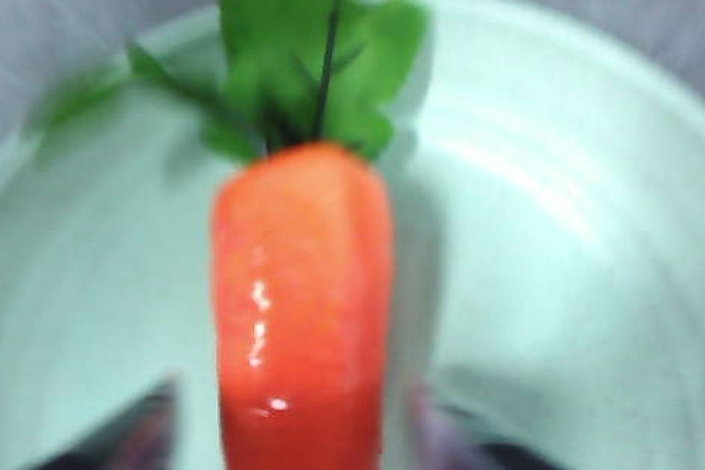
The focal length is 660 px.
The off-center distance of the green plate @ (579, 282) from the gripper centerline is 6.3 centimetres to the right.
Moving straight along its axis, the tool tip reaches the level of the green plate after 2.1 centimetres.
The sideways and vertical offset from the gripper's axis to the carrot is 0.1 centimetres to the right and 1.4 centimetres up.
